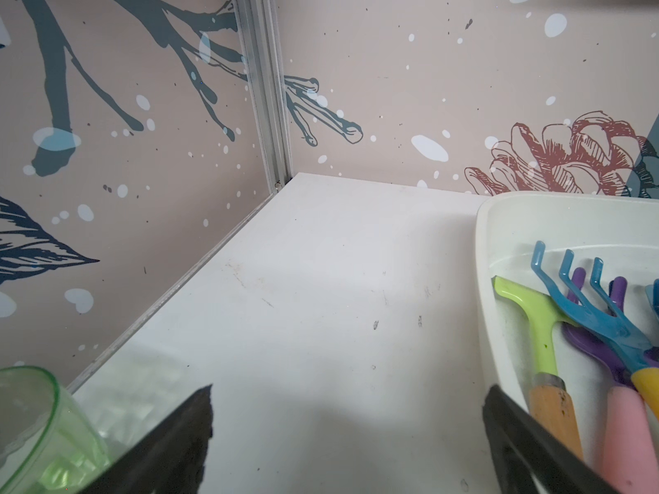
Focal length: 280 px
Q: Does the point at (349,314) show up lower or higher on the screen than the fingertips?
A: The point at (349,314) is higher in the image.
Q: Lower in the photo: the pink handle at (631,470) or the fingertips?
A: In the photo, the pink handle at (631,470) appears lower than the fingertips.
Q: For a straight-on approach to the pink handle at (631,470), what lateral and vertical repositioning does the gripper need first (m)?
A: Just 0.151 meters right and 0.080 meters down.
